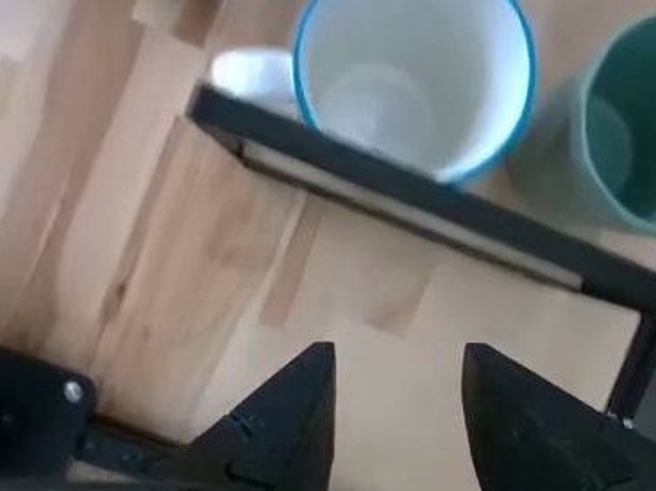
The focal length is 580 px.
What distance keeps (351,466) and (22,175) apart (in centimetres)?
25.8

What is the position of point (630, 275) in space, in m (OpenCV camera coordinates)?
(0.091, 0.009, 0.169)

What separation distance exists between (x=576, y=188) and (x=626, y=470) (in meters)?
0.190

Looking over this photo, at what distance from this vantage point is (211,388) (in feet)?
1.133

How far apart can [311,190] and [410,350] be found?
115mm

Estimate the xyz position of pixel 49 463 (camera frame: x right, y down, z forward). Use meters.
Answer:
(-0.150, 0.118, 0.312)

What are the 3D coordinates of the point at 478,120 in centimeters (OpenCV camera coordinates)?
(6.2, -5.1, 23.6)

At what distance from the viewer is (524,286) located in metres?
0.356

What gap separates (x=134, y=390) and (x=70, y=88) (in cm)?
17.8

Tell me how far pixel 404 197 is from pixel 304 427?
11.0cm

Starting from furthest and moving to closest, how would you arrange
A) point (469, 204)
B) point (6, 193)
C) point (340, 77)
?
point (6, 193)
point (340, 77)
point (469, 204)

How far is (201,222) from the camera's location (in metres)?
0.344

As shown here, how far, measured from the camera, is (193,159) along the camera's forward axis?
13.52 inches

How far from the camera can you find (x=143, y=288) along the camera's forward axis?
342mm

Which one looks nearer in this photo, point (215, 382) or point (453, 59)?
point (453, 59)

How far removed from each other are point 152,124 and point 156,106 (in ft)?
0.034

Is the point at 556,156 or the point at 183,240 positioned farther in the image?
the point at 183,240

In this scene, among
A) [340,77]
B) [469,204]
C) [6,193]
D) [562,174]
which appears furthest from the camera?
[6,193]

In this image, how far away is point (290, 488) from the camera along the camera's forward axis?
0.060 metres

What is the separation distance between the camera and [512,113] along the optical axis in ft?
0.681

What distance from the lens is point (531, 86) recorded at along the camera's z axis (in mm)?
203

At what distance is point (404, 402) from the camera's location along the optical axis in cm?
35.2
